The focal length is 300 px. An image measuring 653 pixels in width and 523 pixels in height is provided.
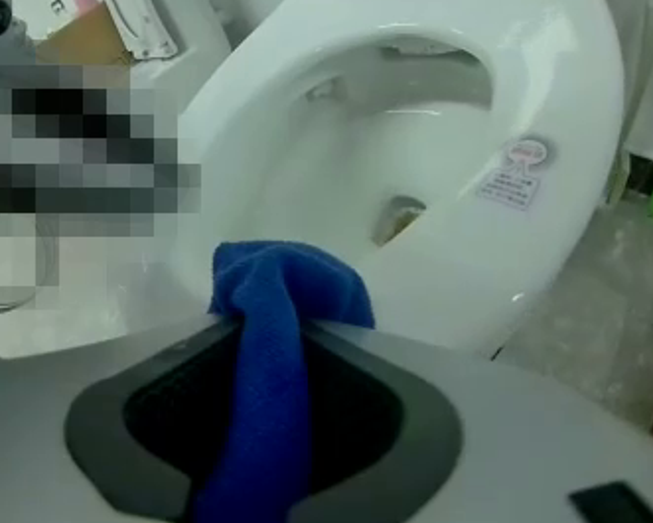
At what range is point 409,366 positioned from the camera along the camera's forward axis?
8.1 cm

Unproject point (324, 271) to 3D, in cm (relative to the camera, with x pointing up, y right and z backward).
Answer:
(-0.4, -0.1, -11.7)

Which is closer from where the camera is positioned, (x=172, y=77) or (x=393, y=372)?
(x=393, y=372)

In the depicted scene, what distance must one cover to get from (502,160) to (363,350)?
0.117m

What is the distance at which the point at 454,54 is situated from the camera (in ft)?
0.938

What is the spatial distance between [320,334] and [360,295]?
0.032m

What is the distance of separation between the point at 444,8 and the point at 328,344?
0.318 meters

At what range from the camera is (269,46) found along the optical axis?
283mm

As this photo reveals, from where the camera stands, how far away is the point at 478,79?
0.992 feet

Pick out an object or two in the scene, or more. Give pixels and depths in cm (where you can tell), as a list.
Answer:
- seat [573,123]
- cloth [267,342]: 9.1 cm

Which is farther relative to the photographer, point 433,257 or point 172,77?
point 172,77

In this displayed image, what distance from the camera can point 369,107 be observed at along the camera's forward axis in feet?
1.347

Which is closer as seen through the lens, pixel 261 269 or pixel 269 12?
pixel 261 269

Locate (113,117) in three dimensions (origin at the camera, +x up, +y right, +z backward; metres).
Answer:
(0.062, -0.099, -0.104)

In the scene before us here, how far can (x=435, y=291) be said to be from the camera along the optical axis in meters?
0.143

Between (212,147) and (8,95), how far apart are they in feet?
0.611

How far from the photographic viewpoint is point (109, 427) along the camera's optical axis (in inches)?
1.82

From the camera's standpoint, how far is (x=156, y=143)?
11.3cm
